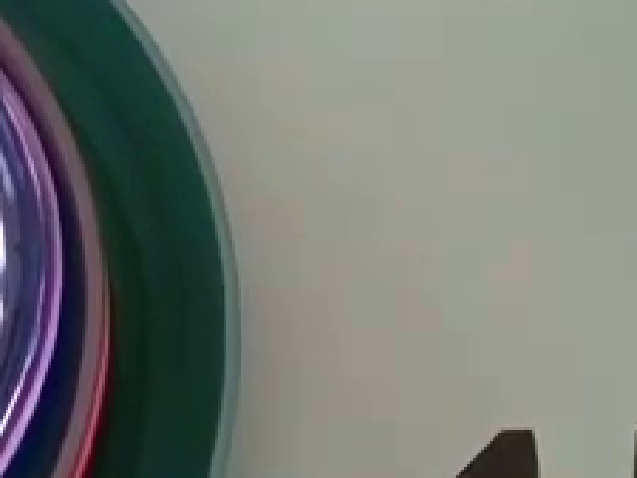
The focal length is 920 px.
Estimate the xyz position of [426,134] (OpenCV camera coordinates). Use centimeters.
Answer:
(2.9, -2.8, 24.4)

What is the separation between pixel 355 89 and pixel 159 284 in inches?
3.37

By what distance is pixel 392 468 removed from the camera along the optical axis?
21.1cm

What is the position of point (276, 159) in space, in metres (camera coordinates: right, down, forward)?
(-0.009, -0.019, 0.236)

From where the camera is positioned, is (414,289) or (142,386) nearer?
(142,386)

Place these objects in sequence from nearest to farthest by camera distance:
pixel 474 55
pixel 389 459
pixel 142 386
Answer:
pixel 142 386 < pixel 389 459 < pixel 474 55

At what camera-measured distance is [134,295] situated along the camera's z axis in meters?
0.186

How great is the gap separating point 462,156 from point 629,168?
0.161 feet

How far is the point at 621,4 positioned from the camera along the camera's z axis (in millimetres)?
270

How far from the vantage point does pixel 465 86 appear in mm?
252

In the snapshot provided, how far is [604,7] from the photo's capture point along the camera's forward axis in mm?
269

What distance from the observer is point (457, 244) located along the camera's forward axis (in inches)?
9.21

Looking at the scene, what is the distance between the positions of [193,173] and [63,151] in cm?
2.5

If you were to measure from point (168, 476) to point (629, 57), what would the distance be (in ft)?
0.582

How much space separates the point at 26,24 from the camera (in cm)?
20.9

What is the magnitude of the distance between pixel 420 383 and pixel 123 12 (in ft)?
0.345

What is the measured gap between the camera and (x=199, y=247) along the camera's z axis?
0.634ft

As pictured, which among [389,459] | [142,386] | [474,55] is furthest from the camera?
[474,55]

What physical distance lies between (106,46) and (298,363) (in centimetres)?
8.0

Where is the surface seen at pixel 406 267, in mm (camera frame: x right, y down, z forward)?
(23, 7, 230)

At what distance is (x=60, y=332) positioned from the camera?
0.594ft
